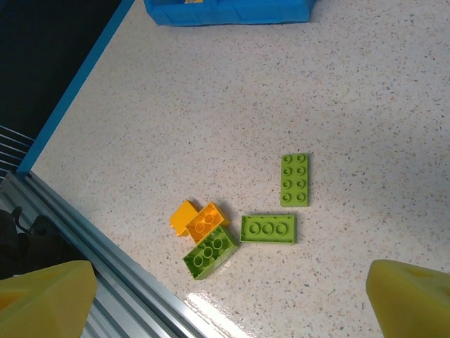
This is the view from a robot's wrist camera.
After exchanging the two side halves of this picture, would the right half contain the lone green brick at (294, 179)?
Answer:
no
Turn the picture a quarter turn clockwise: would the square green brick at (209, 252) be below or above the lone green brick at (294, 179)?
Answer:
above
